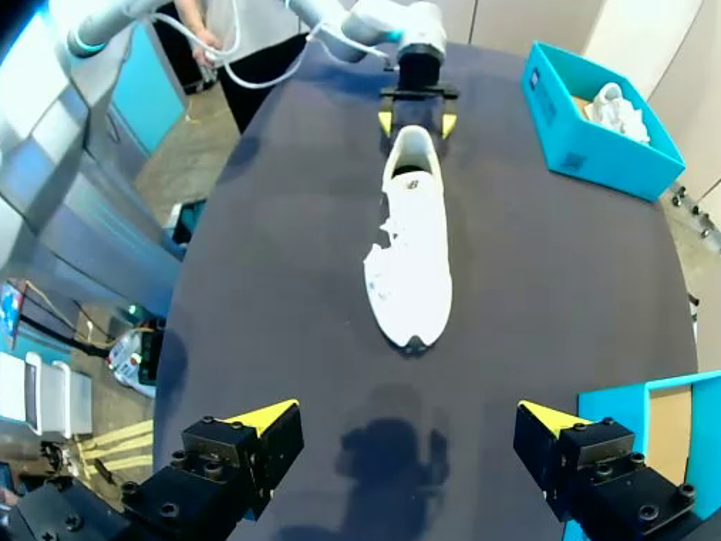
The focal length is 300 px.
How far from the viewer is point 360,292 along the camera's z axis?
0.409m

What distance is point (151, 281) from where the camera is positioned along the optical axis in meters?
0.681

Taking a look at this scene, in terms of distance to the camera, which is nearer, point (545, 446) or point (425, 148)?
point (545, 446)

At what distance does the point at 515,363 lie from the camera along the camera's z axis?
0.342 m

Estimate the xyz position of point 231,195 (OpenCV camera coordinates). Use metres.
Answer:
(-0.246, -0.142, 0.516)

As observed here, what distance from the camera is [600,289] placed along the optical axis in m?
0.364

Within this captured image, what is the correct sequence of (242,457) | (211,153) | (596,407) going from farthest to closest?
(211,153)
(596,407)
(242,457)

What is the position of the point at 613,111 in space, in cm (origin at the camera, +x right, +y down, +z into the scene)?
(54.2, -38.6, 42.4)

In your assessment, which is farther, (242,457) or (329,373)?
(329,373)

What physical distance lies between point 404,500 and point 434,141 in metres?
0.583

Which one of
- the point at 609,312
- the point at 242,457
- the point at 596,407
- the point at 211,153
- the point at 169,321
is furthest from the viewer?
the point at 211,153

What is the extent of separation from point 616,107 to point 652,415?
0.646 m

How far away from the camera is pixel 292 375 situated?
1.222 ft

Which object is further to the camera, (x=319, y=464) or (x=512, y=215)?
(x=512, y=215)

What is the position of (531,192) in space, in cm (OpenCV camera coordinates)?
(29.1, -14.3, 45.0)

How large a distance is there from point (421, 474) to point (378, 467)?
5.4 centimetres

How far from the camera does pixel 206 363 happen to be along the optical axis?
0.391 meters

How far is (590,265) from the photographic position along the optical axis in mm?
383

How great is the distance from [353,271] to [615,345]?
420mm

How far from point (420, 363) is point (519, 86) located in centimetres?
73.7

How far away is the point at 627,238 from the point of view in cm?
39.4

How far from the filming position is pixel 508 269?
0.397 m

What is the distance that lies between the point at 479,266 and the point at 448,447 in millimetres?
252
